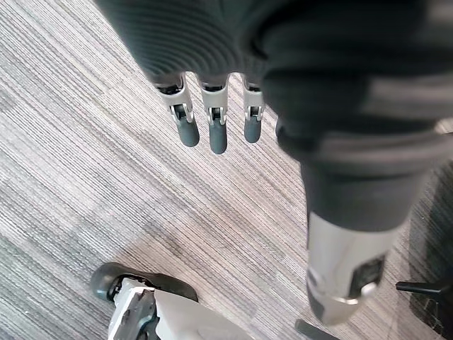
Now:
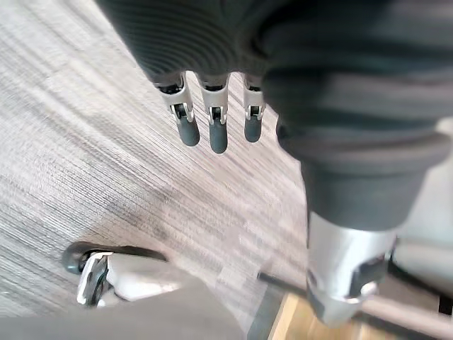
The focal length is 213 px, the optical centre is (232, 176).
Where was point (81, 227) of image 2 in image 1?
[115, 247]
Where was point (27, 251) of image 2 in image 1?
[57, 267]
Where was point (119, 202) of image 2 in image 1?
[156, 223]
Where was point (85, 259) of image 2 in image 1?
[116, 284]
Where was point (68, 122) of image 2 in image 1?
[117, 138]
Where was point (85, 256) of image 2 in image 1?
[117, 280]
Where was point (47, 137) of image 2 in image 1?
[95, 151]
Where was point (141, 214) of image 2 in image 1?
[177, 237]
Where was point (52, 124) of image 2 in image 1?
[101, 138]
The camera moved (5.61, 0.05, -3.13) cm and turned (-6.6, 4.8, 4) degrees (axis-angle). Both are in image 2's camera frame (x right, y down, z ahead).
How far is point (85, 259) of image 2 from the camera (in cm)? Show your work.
Same point in image 1: (116, 284)
Lens distortion: small
Without the rotation = (116, 284) rotated by (6.6, -4.8, -4) degrees = (106, 267)
Parallax in x = 106 - 85 = 21 px
Pixels from centre = 106 - 232 = -126 px
Depth = (focal length * move right - pixels from centre * move ahead) / parallax = (213 * 5.61 - (-126) * (-3.13)) / 21 = (1194.93 - 394.38) / 21 = 800.55 / 21 = 38.1 cm
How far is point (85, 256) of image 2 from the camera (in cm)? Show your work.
Same point in image 1: (117, 280)
Lens distortion: small
Without the rotation = (117, 280) rotated by (6.6, -4.8, -4) degrees = (106, 263)
Parallax in x = 106 - 85 = 21 px
Pixels from centre = 106 - 232 = -126 px
Depth = (focal length * move right - pixels from centre * move ahead) / parallax = (213 * 5.61 - (-126) * (-3.13)) / 21 = (1194.93 - 394.38) / 21 = 800.55 / 21 = 38.1 cm
